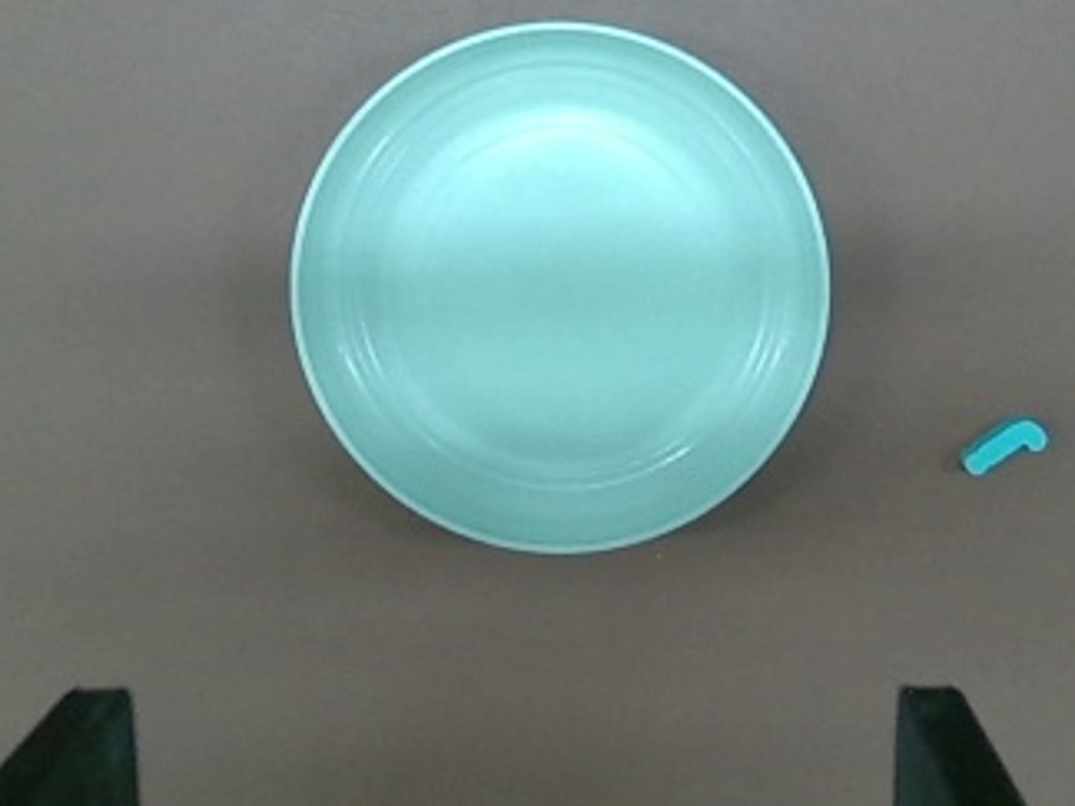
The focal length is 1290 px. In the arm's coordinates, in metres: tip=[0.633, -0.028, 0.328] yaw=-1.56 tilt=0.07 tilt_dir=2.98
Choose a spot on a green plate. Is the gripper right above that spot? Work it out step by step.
Green plate: at (559, 283)
Going straight down, the gripper lands at: (584, 259)
Offset right in the image ≈ -0.010 m
Offset up in the image ≈ -0.009 m
Image right, in the arm's axes = (cos(yaw), sin(yaw)) = (cos(-1.56), sin(-1.56)) = (0.011, -1.000)
Image up, in the arm's axes = (-sin(yaw), cos(yaw)) = (1.000, 0.011)
Move = offset right × image right + offset up × image up = -0.010 × (0.011, -1.000) + (-0.009) × (1.000, 0.011) = (-0.009, 0.010) m
Goal = tip + move = (0.633, -0.028) + (-0.009, 0.010) = (0.624, -0.018) m
Length of the move = √((-0.009)² + 0.010²) = 0.013 m
Lined up (within 0.02 m)? 0.013 < 0.02, so yes
